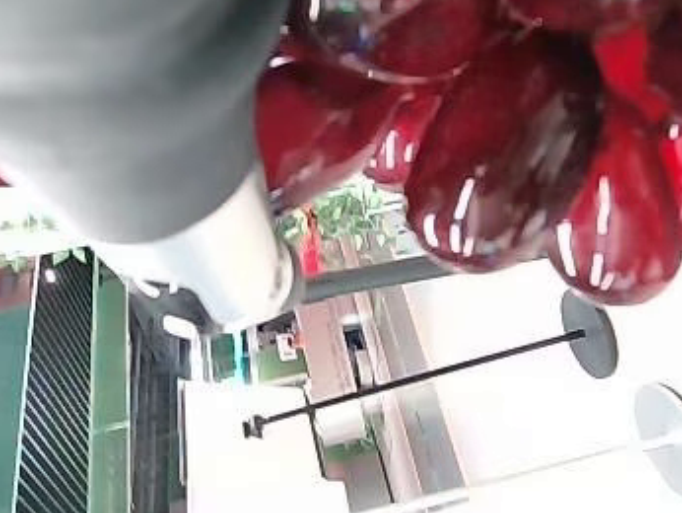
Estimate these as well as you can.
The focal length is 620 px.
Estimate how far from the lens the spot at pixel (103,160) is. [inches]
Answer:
2.5in
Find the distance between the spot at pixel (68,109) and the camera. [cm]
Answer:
5.8cm
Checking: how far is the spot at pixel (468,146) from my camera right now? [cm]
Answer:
8.6cm
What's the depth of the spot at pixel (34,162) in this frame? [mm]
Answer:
63mm
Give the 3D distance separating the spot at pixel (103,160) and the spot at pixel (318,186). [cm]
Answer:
4.6cm
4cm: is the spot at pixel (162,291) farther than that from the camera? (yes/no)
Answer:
Yes
